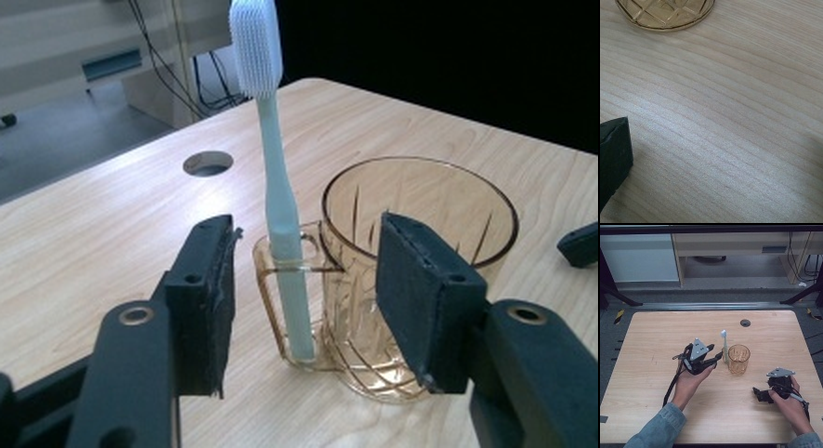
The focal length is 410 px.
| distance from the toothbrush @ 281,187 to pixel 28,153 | 2.06 m. |
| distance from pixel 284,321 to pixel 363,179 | 0.08 m. |
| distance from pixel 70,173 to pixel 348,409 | 1.77 m. |
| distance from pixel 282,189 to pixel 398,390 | 0.12 m. |
